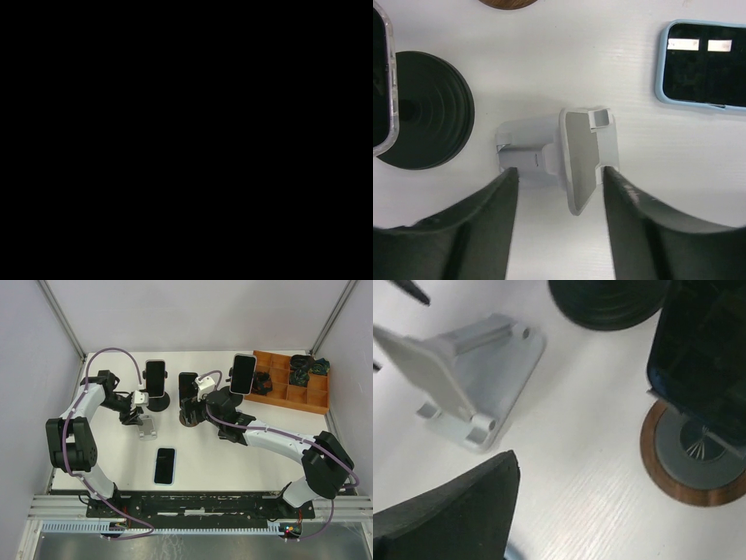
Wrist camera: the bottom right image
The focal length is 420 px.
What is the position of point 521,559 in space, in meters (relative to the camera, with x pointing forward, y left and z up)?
(0.316, 0.026, -0.102)

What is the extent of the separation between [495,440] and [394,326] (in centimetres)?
15.8

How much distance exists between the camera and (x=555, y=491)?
0.323 meters

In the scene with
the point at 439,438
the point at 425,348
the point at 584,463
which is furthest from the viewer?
the point at 439,438

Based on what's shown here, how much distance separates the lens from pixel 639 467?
306 mm

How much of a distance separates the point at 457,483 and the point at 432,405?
10.22 inches

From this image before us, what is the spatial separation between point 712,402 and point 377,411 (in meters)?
0.298

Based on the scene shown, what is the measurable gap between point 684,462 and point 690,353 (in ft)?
0.340

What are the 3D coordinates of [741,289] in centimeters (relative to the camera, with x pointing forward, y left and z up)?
(17.3, -8.0, 5.8)

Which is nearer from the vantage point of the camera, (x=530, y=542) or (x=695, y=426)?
(x=695, y=426)

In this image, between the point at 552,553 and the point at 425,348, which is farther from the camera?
the point at 552,553

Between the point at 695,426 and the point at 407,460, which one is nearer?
the point at 695,426

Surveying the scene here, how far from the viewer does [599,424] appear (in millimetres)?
326

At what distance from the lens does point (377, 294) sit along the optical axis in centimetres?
43.6

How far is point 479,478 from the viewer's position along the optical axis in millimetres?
121

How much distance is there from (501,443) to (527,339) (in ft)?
0.291

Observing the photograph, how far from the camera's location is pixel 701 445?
11.19 inches

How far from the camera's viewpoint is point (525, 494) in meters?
0.330

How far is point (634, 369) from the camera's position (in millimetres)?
329

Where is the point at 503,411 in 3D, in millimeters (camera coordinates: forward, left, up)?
(353, 43, 7)

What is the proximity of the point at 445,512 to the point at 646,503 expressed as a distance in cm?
22.0

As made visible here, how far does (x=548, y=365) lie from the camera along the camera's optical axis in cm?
35.6

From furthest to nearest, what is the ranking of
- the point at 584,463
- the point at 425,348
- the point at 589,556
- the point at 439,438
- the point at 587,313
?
the point at 439,438 > the point at 587,313 > the point at 584,463 > the point at 589,556 > the point at 425,348
